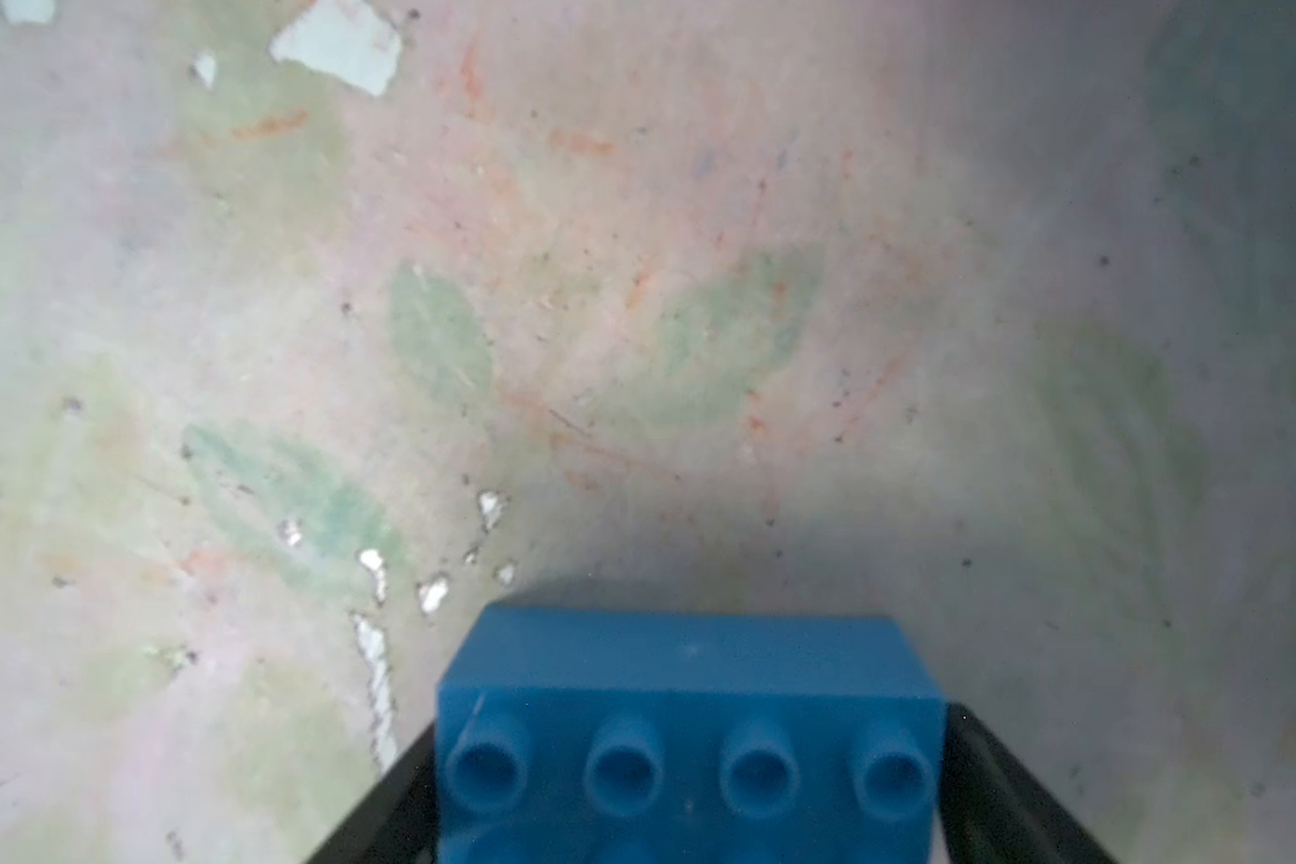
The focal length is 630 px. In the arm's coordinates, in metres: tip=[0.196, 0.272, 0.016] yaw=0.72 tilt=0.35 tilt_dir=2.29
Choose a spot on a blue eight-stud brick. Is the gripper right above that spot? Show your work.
Blue eight-stud brick: pixel (690, 725)
Spot straight below the gripper: (688, 735)
Offset right in the image ≈ 0.001 m
Offset up in the image ≈ 0.013 m
Image right, in the arm's axes = (cos(yaw), sin(yaw)) = (cos(0.72), sin(0.72)) = (0.752, 0.659)
Image up, in the arm's axes = (-sin(yaw), cos(yaw)) = (-0.659, 0.752)
Move = offset right × image right + offset up × image up = 0.001 × (0.752, 0.659) + 0.013 × (-0.659, 0.752) = (-0.008, 0.010) m
Goal = tip + move = (0.196, 0.272) + (-0.008, 0.010) = (0.188, 0.282) m
Length of the move = √((-0.008)² + 0.010²) = 0.013 m
Lined up (within 0.02 m)? 0.013 < 0.02, so yes
